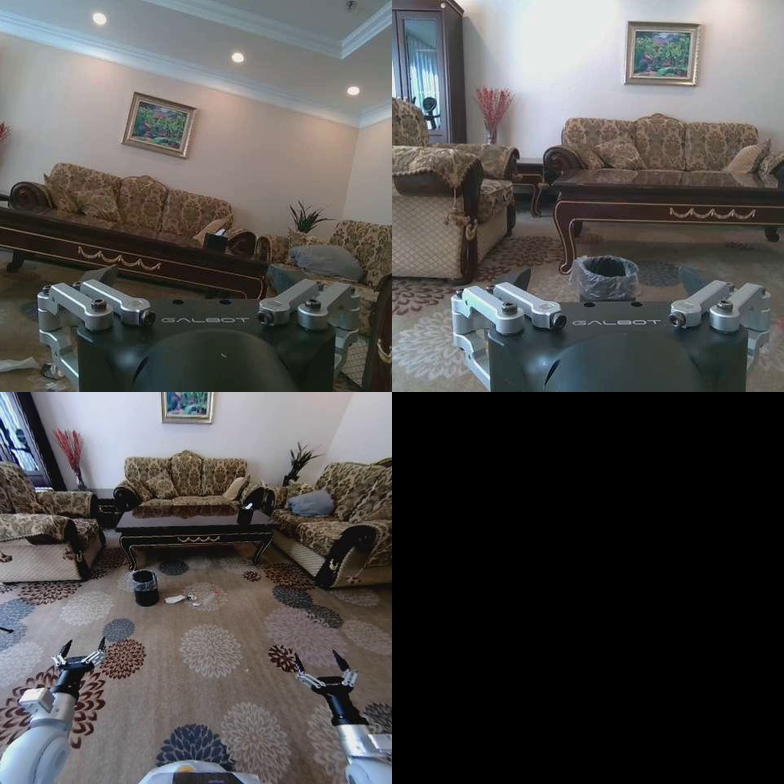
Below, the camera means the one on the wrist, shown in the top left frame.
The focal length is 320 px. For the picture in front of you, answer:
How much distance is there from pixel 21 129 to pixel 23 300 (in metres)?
2.519

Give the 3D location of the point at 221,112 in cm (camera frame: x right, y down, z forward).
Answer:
(31.7, -104.1, 404.7)

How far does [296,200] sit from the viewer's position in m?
4.189

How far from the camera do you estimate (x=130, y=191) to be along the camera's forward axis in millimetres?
3519

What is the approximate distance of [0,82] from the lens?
3.564 metres

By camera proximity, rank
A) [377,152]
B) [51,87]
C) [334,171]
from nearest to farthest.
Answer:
[51,87] → [377,152] → [334,171]

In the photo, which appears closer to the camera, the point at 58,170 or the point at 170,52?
the point at 58,170

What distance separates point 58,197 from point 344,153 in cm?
359.6

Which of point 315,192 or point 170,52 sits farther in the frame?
point 315,192

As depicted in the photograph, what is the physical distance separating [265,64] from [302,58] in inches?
16.63

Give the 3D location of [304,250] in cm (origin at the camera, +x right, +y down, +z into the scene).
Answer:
(81.5, 40.9, 244.2)

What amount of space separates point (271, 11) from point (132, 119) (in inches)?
73.22

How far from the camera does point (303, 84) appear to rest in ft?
12.853

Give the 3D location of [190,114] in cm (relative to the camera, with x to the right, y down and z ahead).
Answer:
(-8.1, -100.2, 395.3)

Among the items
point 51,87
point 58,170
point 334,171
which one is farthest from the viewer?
point 334,171

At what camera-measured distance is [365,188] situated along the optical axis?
3.981 metres

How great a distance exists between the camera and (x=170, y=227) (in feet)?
11.343

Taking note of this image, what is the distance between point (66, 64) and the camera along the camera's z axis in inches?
146.18

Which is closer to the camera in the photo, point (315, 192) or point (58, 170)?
point (58, 170)

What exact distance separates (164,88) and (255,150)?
1380mm

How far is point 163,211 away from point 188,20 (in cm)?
196.4

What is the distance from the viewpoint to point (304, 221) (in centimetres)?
388.4

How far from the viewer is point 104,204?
10.577 ft
